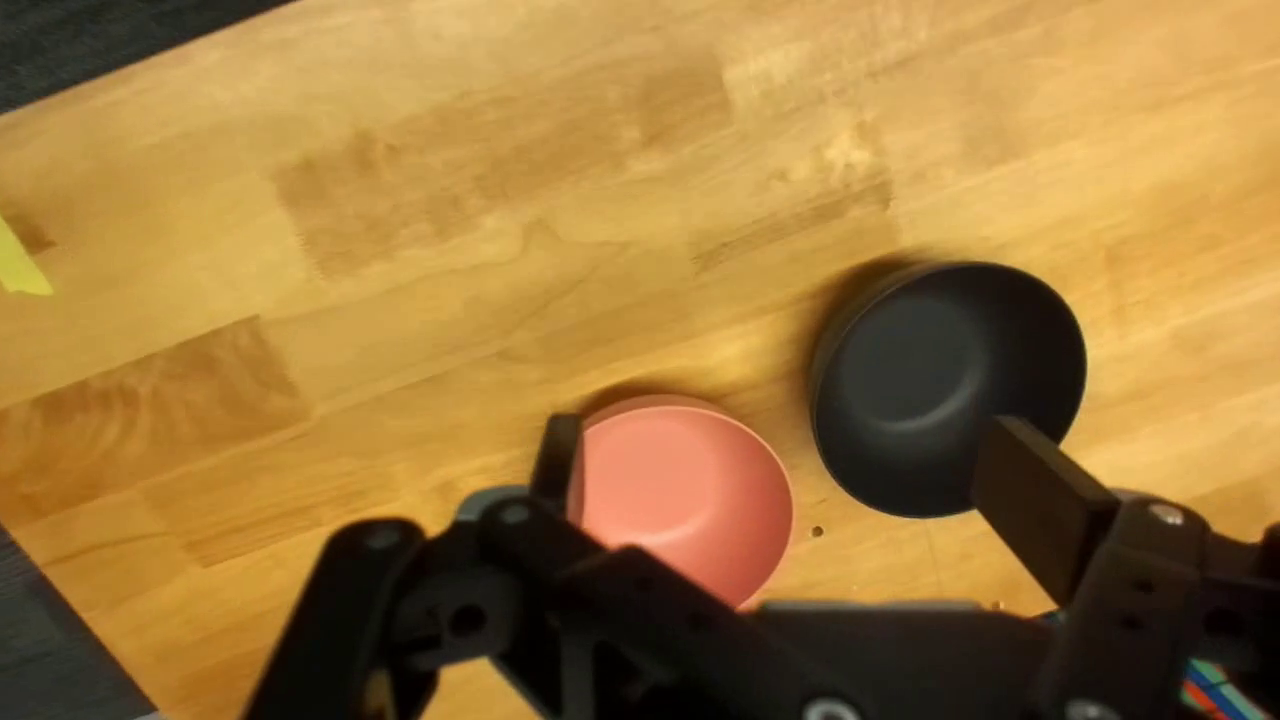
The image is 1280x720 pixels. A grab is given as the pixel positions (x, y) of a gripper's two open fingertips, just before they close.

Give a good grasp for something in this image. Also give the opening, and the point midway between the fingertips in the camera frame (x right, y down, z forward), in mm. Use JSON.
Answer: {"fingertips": [[809, 307], [861, 328]], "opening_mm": 39, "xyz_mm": [124, -29, 469]}

